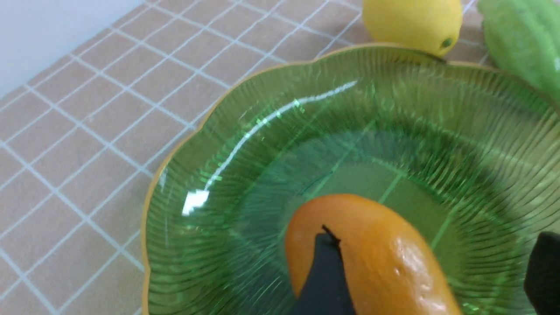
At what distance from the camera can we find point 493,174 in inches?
9.82

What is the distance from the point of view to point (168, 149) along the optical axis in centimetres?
31.4

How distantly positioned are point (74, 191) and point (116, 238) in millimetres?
61

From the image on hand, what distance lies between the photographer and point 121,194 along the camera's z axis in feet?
0.95

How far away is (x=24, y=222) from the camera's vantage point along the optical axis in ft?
0.93

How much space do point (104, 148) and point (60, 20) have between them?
14.7 centimetres

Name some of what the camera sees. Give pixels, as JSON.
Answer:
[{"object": "mango", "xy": [371, 249]}]

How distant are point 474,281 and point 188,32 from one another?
350mm

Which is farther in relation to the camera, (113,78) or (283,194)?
(113,78)

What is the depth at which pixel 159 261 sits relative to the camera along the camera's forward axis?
0.21 meters

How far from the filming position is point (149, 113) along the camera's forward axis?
13.51 inches

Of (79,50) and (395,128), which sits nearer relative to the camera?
(395,128)

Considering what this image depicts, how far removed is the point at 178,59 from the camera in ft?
1.27

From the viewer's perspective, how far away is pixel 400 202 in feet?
0.84

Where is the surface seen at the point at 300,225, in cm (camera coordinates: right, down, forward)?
(0.8, 2.7, 17.1)

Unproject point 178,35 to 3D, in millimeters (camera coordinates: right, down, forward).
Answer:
(-109, -133, 416)

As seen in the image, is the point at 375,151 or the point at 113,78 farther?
the point at 113,78

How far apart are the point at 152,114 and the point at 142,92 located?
33 millimetres
